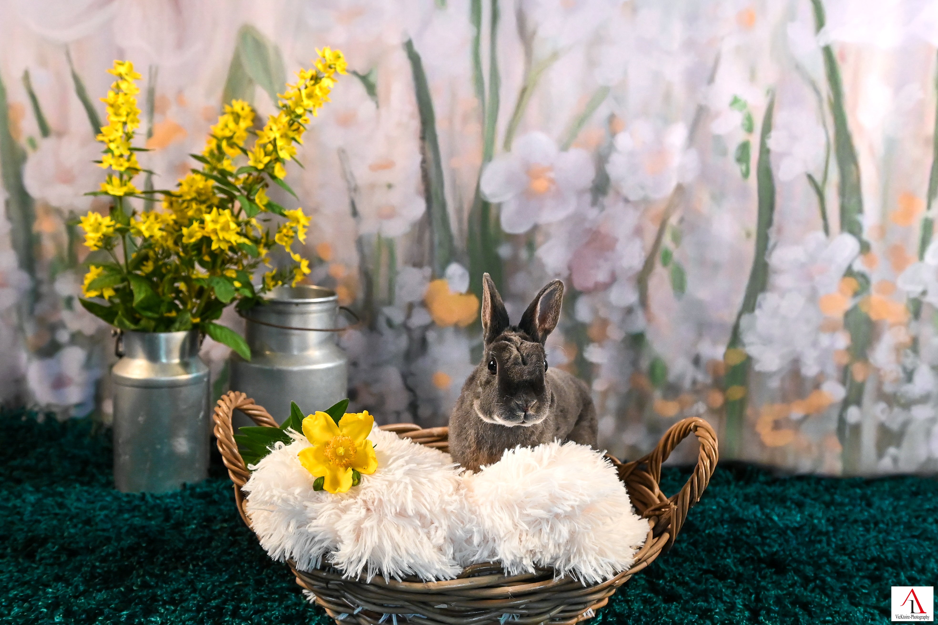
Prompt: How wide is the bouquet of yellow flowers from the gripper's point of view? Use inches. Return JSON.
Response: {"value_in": 11.5}

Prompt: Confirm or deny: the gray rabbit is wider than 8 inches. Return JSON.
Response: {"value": false}

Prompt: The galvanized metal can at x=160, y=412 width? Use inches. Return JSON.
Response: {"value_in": 4.4}

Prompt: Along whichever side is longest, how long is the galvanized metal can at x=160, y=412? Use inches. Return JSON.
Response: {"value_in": 7.5}

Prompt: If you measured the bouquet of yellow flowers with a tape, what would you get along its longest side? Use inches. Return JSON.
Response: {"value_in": 16.3}

